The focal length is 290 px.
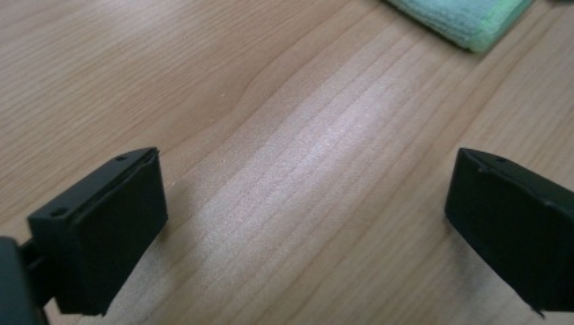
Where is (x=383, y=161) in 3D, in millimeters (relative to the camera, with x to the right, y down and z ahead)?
(35, 0, 107)

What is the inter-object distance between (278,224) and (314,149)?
3.0 cm

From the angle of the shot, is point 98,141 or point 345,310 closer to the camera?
point 345,310

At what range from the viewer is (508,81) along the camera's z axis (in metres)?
0.121

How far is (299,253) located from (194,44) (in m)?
0.099

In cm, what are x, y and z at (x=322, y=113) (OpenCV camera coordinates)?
(1.4, -1.9, 11.5)

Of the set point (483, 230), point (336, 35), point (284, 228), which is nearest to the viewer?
point (483, 230)

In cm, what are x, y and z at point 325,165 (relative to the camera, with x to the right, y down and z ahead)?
(1.4, 0.1, 10.6)

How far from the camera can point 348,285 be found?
91 millimetres

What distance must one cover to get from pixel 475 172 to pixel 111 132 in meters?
0.122

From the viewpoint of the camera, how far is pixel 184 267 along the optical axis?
93 millimetres

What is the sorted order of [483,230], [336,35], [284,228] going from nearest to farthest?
[483,230] → [284,228] → [336,35]

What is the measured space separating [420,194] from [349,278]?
0.038 meters

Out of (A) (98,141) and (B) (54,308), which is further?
(A) (98,141)

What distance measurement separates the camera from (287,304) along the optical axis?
0.293 feet

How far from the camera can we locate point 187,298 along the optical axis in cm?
9.0

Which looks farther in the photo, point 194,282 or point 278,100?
point 278,100

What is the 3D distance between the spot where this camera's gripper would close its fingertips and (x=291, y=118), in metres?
0.021

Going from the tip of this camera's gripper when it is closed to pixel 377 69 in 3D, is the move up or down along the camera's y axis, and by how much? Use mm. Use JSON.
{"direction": "up", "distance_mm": 41}

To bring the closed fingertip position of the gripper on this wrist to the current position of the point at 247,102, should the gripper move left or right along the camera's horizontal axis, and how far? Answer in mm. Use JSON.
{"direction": "left", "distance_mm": 26}

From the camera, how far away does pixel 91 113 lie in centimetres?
11.5

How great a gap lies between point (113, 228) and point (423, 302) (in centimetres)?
8.9

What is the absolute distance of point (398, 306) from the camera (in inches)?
3.51

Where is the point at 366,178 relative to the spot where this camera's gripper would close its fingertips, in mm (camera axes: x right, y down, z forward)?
(18, 4, -7)

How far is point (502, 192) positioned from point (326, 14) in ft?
0.349

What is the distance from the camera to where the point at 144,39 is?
0.425ft

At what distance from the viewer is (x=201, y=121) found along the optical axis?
0.114 meters
